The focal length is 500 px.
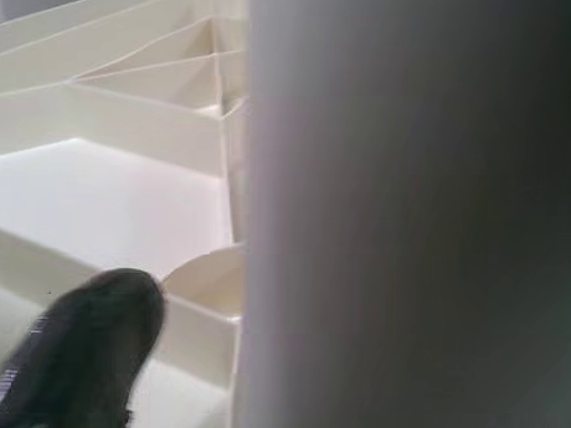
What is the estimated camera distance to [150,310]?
8.5 centimetres

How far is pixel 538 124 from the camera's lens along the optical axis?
0.046m

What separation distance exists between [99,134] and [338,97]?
0.216 meters

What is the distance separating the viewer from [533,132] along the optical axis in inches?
1.83

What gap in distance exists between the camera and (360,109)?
0.139 ft

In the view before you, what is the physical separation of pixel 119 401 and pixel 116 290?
0.060 feet

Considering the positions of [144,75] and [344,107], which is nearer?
[344,107]

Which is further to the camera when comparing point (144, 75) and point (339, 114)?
point (144, 75)

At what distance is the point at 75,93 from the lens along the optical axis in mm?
230

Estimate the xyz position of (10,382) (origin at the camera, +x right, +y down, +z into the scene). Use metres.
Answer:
(-0.034, 0.021, 0.058)

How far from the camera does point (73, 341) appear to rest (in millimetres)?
67

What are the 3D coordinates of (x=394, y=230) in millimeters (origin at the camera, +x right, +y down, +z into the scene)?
(10, 2, 49)

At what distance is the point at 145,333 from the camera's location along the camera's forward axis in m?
0.082

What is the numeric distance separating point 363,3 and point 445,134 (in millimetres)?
14

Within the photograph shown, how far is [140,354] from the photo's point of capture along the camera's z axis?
0.260 ft

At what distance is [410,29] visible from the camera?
0.040 meters

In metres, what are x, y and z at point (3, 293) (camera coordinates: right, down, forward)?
(-0.093, 0.026, 0.156)

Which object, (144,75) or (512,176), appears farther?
(144,75)
